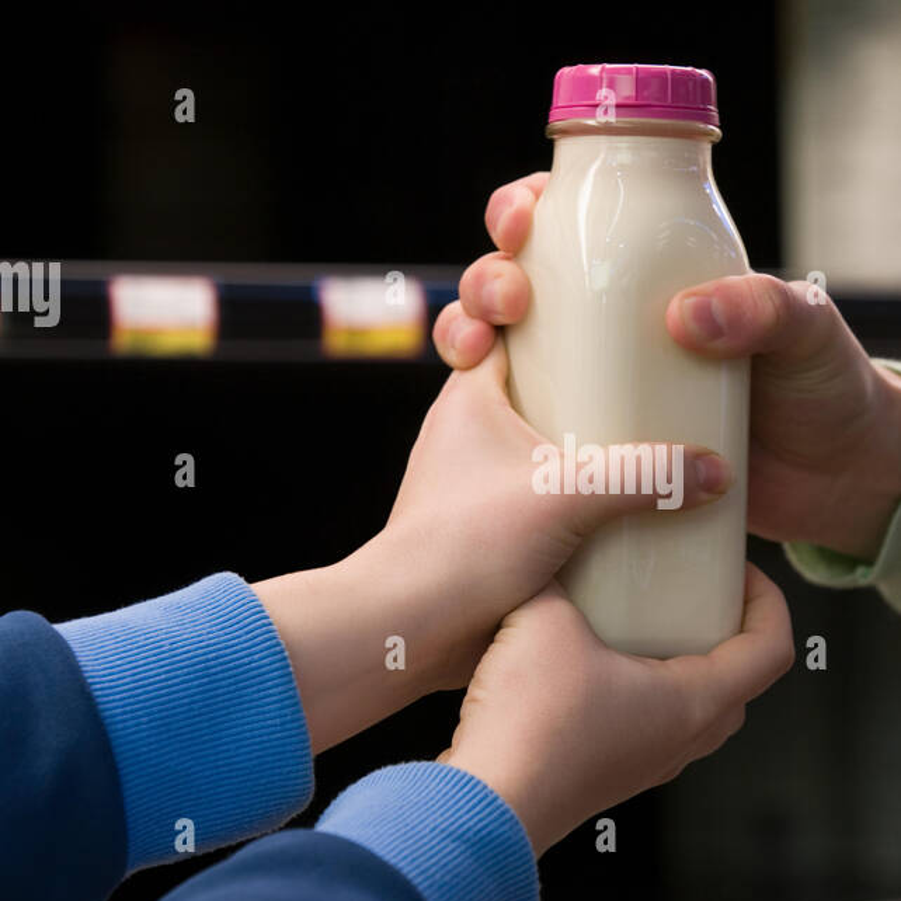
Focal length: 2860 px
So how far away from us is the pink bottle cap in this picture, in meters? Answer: 0.828
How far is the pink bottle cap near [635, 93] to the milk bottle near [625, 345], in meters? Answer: 0.073
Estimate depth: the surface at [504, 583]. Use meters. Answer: 0.846
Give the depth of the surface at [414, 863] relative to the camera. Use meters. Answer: 0.741
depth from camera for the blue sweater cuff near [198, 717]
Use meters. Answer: 0.829
